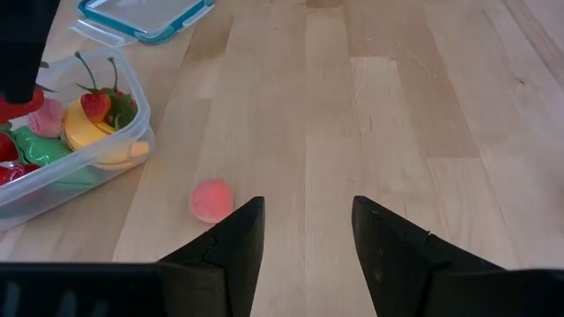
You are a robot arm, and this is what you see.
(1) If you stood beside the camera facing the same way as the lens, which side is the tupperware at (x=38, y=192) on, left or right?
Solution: Left.
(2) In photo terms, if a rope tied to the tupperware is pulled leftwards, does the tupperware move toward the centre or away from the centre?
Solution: Away from the centre.
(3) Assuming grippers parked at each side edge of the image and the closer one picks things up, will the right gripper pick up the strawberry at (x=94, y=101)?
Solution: No.
